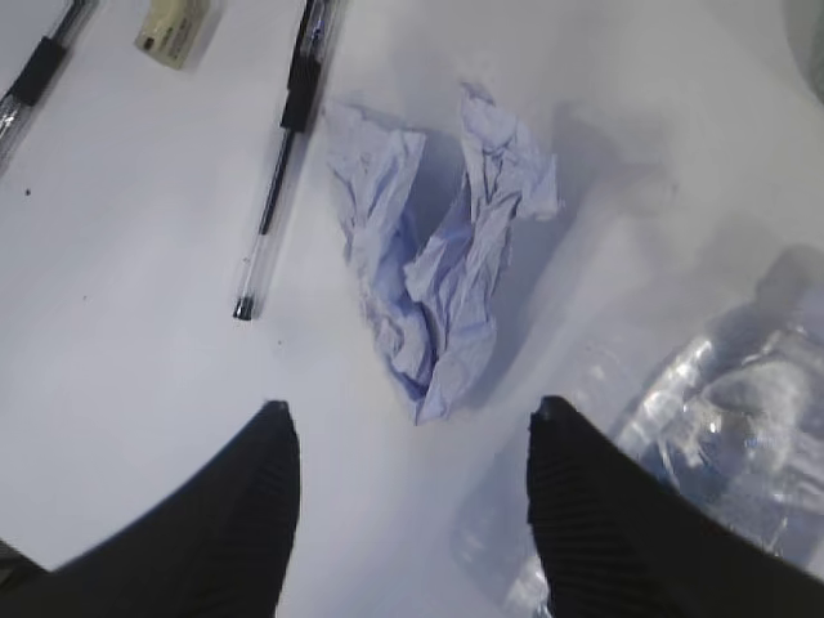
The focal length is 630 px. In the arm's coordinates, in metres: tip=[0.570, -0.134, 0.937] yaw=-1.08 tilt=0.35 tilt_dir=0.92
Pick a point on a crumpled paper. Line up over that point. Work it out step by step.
Crumpled paper: at (438, 277)
Spot straight below the gripper: (447, 322)
Error right in the picture ~ -0.003 m
Error up in the picture ~ 0.016 m
Picture right, in the arm's axes = (cos(yaw), sin(yaw)) = (cos(-1.08), sin(-1.08)) = (0.471, -0.882)
Picture up, in the arm's axes = (-sin(yaw), cos(yaw)) = (0.882, 0.471)
Move = error right * picture right + error up * picture up = -0.003 * (0.471, -0.882) + 0.016 * (0.882, 0.471) = (0.013, 0.010) m
Target = tip + move = (0.570, -0.134) + (0.013, 0.010) = (0.583, -0.124) m
Length of the move = sqrt(0.013**2 + 0.010**2) = 0.016 m
Lined up already (within 0.02 m)? 0.016 < 0.02, so yes
